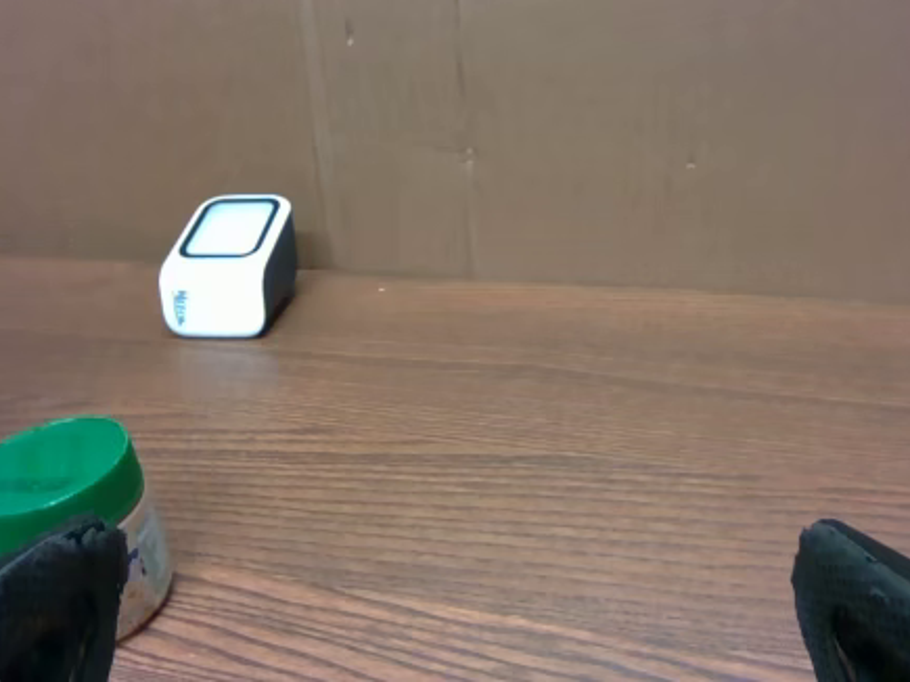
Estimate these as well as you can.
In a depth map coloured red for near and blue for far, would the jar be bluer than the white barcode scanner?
No.
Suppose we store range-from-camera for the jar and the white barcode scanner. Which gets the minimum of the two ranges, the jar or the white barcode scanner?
The jar.
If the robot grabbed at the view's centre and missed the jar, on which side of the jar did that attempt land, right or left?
Right.
